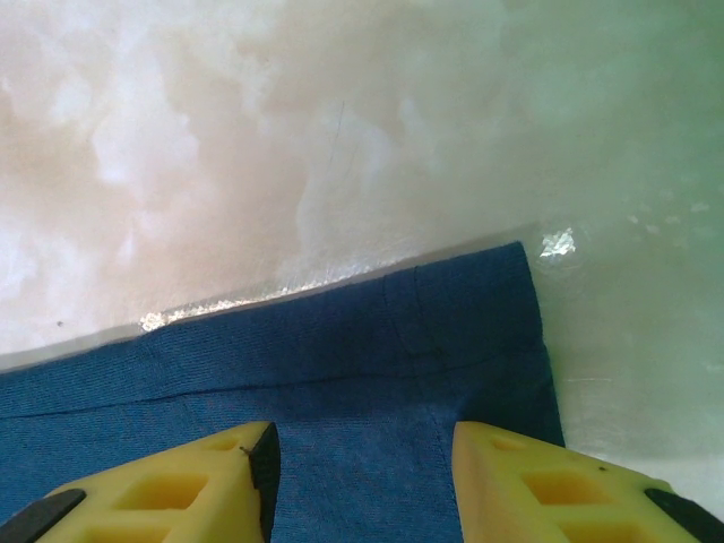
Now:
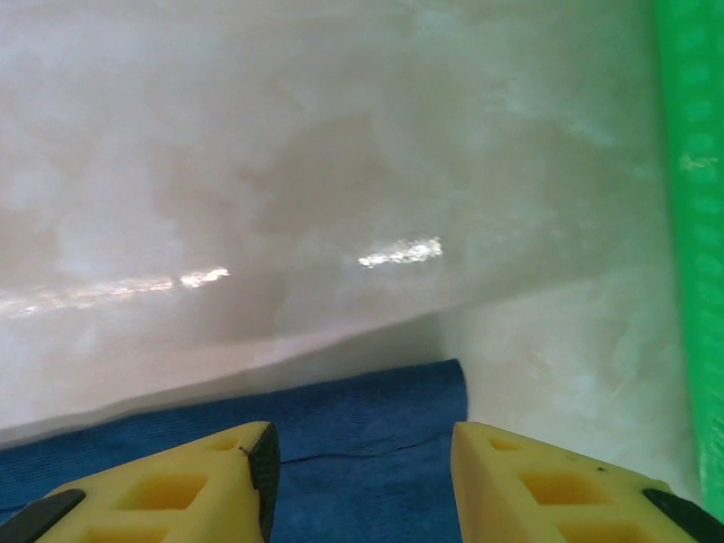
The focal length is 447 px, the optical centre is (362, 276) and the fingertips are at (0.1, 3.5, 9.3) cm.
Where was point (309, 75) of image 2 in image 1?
out of view
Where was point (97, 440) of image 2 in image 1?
[138, 348]
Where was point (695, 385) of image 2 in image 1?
out of view
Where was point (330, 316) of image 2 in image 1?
[359, 204]
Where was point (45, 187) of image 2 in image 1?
[79, 98]
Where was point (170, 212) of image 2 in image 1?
[182, 105]
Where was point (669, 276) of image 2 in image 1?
out of view
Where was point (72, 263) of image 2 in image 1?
[108, 173]
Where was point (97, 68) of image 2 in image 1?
out of view
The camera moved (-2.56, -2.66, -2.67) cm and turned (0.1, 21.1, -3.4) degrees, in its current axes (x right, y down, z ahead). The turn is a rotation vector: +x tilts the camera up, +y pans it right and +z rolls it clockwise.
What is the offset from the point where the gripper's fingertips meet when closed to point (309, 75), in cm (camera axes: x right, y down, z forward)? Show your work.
In image 1: out of view, so can't triangulate
Depth by eye ≈ 10.5 cm
Right of the camera = (x − centre x) × depth ÷ focal length = (309 − 362) × 10.5 ÷ 447 = -1.2 cm
Down from the camera = (y − centre y) × depth ÷ focal length = (75 − 276) × 10.5 ÷ 447 = -4.7 cm
From the fingertips = (right, down, depth) − fingertips = (-1.2, -4.7, 10.5) − (0.1, 3.5, 9.3) = (-1.3, -8.2, 1.2) cm
Would the fingertips close on that exact spot? no
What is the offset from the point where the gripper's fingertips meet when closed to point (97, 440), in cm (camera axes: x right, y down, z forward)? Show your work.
In image 1: (138, 348)
Lens distortion: small
Corrected for the turn = (138, 348) rotated by (-0.1, -21.1, 3.4) degrees = (-136, 349)
Shift in x = -136 − 97 = -233 px
Pixels from centre = -136 − 362 = -498 px
Depth = (focal length × move right − pixels from centre × move ahead) ÷ shift = (447 × (-2.56) − (-498) × (-2.67)) ÷ (-233) = (-1144.32 − 1329.66) ÷ (-233) = -2473.98 ÷ (-233) = 10.6 cm
Right of the camera ≈ -6.4 cm
Down from the camera ≈ 4.0 cm
From the fingertips = (right, down, depth) − fingertips = (-6.4, 4.0, 10.6) − (0.1, 3.5, 9.3) = (-6.5, 0.5, 1.3) cm
Would the fingertips close on that exact spot? no
